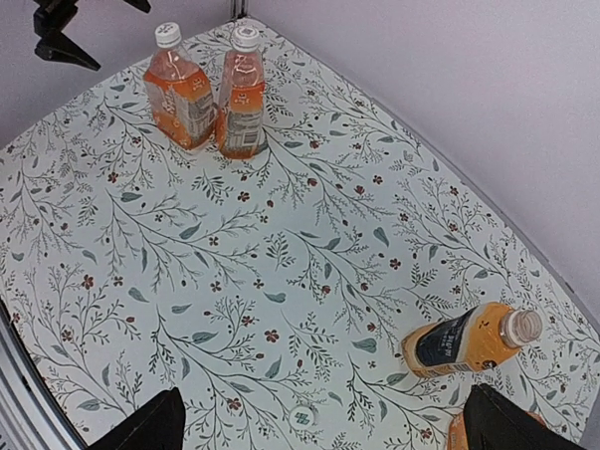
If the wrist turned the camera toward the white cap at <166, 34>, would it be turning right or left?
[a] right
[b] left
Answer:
[b] left
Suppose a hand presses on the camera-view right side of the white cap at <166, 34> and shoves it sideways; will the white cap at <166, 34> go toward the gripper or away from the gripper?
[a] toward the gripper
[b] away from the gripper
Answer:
[b] away from the gripper
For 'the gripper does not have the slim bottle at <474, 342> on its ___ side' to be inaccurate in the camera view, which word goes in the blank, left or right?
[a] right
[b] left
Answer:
[a] right
